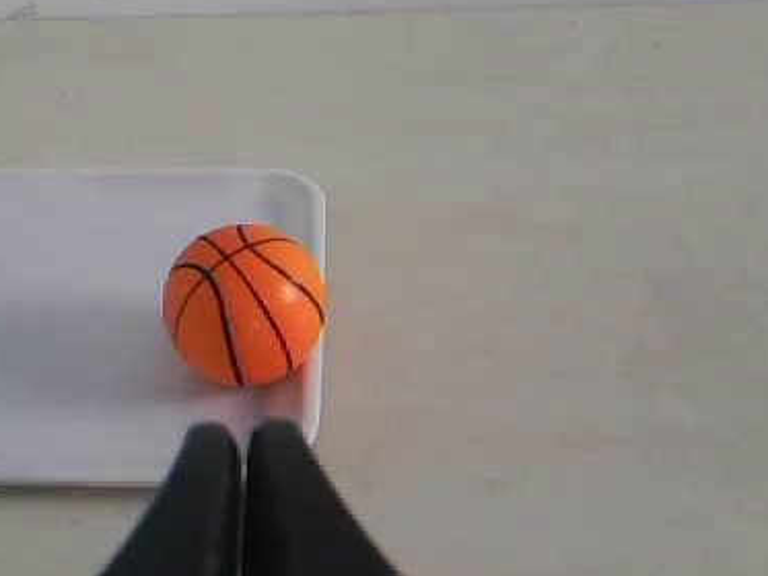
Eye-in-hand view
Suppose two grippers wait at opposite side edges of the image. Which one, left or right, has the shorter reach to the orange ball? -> Left.
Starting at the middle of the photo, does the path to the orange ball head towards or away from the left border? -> Towards.
